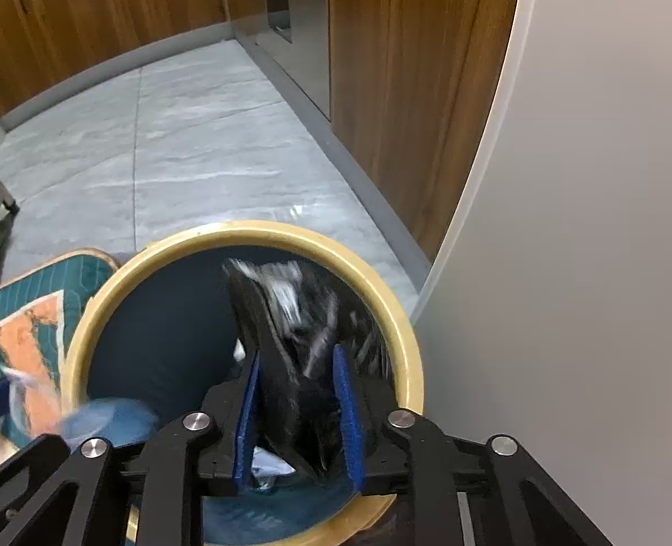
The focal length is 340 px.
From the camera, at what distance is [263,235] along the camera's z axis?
0.881 ft

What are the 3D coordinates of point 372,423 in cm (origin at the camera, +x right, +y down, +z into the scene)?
(1.0, 3.8, 8.1)

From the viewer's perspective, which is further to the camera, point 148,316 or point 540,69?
point 148,316

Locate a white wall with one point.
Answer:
(607, 238)

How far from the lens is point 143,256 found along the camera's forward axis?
25.1cm

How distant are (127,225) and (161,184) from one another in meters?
0.130

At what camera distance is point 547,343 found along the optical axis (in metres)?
0.148

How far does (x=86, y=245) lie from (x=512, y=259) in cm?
75.5

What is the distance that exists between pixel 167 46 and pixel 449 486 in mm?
1668

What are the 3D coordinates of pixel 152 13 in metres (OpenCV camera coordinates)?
(-0.732, -1.098, 0.968)

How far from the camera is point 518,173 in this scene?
13.4 centimetres

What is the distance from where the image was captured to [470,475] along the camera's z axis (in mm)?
65

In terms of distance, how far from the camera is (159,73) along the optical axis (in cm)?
107.1

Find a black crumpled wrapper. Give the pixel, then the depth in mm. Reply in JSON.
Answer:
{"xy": [295, 349], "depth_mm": 115}

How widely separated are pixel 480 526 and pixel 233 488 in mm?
56

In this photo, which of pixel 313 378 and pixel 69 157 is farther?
pixel 69 157

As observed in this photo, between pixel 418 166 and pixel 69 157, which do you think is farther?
pixel 69 157

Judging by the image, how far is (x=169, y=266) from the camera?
26.2 cm

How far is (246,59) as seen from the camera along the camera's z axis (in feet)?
3.564
